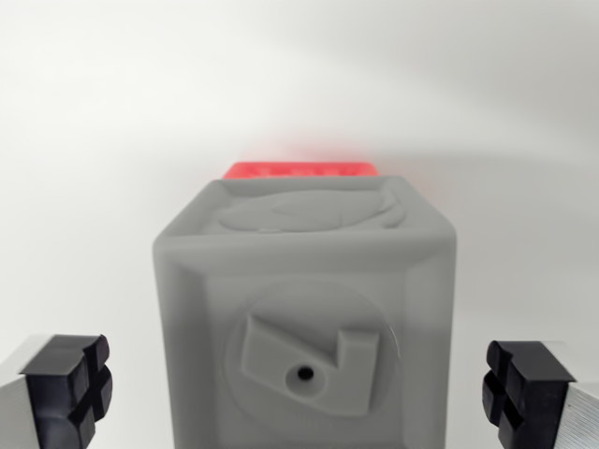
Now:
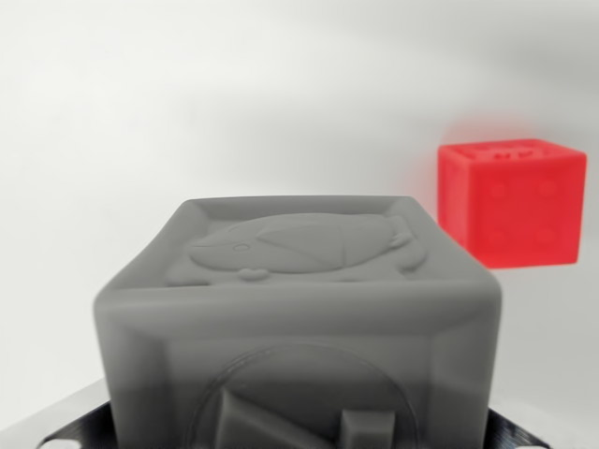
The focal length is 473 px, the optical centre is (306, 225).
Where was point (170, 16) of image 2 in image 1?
out of view
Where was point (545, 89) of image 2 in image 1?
[383, 90]
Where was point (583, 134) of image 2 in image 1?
[440, 160]
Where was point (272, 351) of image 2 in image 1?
moved
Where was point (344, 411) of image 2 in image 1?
moved
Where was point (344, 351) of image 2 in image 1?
moved
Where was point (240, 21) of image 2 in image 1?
out of view
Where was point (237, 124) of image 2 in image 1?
out of view
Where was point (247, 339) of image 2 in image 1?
moved
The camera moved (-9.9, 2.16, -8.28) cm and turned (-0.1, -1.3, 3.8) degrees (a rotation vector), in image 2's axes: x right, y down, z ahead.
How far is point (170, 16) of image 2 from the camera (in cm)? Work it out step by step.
Match in image 1: out of view, so can't triangulate
Depth ≈ 24.9 cm
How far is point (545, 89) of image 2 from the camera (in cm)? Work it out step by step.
Match in image 1: (383, 90)
Lens distortion: small
With the camera's turn undone = (383, 90) rotated by (0.1, 1.3, -3.8) degrees = (385, 83)
Disparity in x = 385 - 545 = -160 px
Pixels from centre = 385 - 306 = 79 px
Depth = (focal length × move right - pixels from centre × move ahead) / disparity = (473 × (-9.9) - 79 × (-8.28)) / (-160) = (-4682.7 - (-654.12)) / (-160) = -4028.58 / (-160) = 25.2 cm
